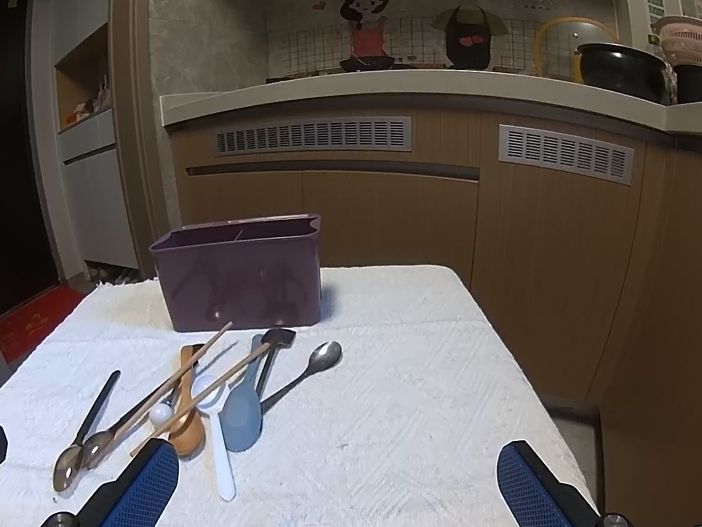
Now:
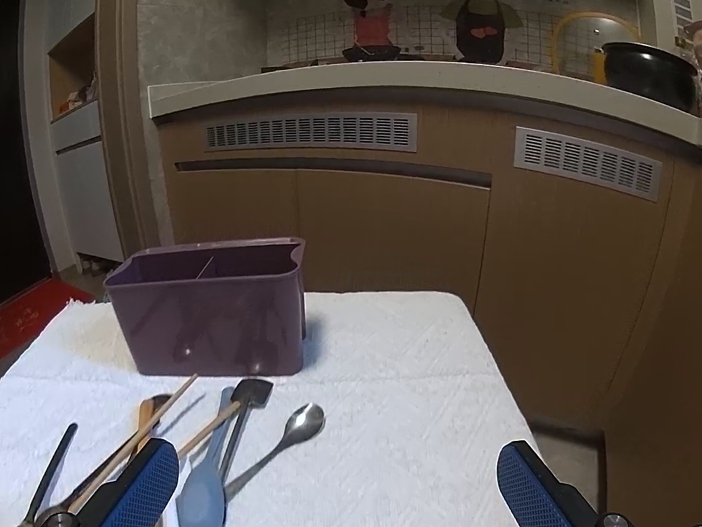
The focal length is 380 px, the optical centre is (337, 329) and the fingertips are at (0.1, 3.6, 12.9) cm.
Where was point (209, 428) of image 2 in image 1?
[244, 362]
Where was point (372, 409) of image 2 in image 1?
[382, 345]
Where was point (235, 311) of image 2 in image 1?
[258, 282]
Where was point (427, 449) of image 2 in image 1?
[429, 372]
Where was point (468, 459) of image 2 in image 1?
[464, 379]
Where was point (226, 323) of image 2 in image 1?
[251, 292]
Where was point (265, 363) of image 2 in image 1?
[287, 318]
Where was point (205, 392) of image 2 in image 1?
[236, 340]
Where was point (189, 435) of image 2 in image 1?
[226, 369]
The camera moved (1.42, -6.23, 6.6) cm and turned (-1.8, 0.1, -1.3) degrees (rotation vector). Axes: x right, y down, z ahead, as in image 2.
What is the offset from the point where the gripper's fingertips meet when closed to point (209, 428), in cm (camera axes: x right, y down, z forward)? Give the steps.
In image 1: (244, 362)
Lens distortion: too large to triangulate
Depth ≈ 28.8 cm
Right of the camera ≈ -10.3 cm
Down from the camera ≈ 8.0 cm
From the fingertips = (right, down, depth) - fingertips = (-10.3, 8.0, 28.8) - (0.1, 3.6, 12.9) = (-10.4, 4.4, 15.9) cm
Would the fingertips close on that exact spot? no
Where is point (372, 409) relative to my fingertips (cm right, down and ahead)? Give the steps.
In image 1: (382, 345)
Lens distortion: small
With the camera's turn undone = (382, 345) rotated by (1.8, -0.1, 1.3) degrees = (381, 334)
Disparity in y = 334 - 409 = -75 px
Pixels from centre = 334 - 329 = 5 px
Depth = (focal length · move down - pixels from centre · move ahead) / disparity = (380 · (-6.23) - 5 · 6.6) / (-75) = (-2367.4 - 33) / (-75) = -2400.4 / (-75) = 32.0 cm
Right of the camera ≈ 3.1 cm
Down from the camera ≈ 6.8 cm
From the fingertips = (right, down, depth) - fingertips = (3.1, 6.8, 32.0) - (0.1, 3.6, 12.9) = (3.0, 3.2, 19.1) cm
Would the fingertips close on that exact spot? no
